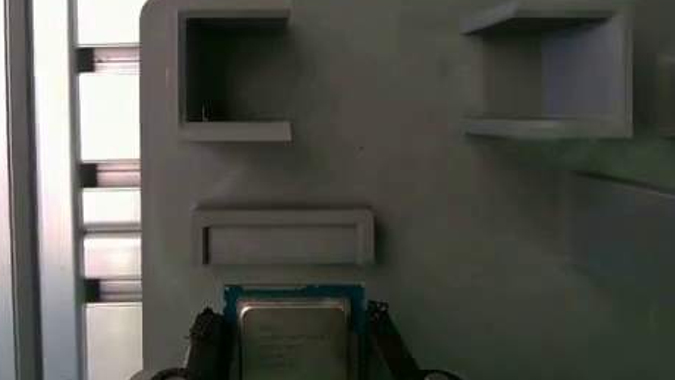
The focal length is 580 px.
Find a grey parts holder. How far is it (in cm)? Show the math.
Position in the image: (555, 52)
Edge pixels: (482, 68), (631, 68)
Apparent size = 631 − 482 = 149 px
Physical size ≈ 4.7 cm
Distance from the camera = focal length × physical size ÷ apparent size = 580 × 4.7 ÷ 149 = 18.3 cm
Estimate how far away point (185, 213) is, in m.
0.194
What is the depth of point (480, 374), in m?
0.196
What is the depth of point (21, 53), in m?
0.201
